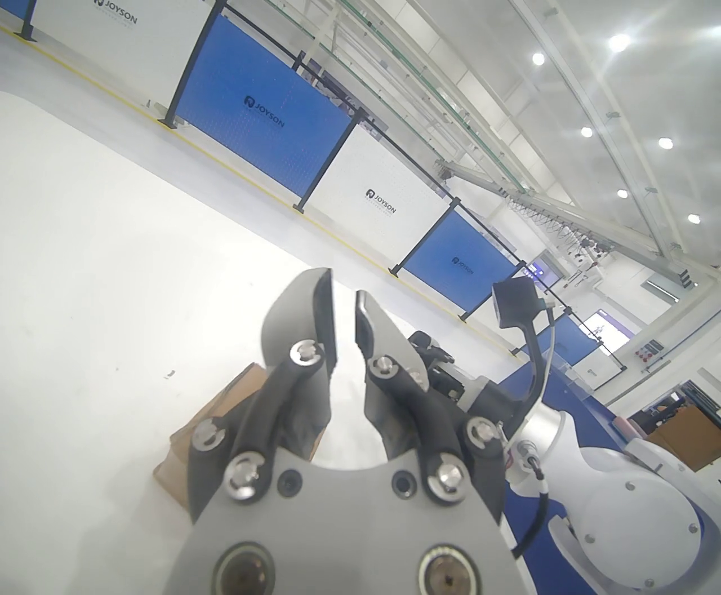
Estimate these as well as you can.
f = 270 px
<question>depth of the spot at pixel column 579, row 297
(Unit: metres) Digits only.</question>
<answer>5.73</answer>
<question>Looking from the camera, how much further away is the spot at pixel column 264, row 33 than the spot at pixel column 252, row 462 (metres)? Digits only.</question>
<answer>2.27</answer>
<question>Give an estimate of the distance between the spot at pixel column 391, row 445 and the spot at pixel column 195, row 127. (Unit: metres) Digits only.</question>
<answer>3.60</answer>
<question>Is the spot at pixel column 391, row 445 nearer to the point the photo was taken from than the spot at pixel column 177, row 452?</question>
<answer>yep</answer>
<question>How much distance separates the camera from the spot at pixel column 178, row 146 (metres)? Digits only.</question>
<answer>2.42</answer>
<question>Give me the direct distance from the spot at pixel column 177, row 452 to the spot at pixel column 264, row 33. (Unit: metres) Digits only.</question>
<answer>3.40</answer>
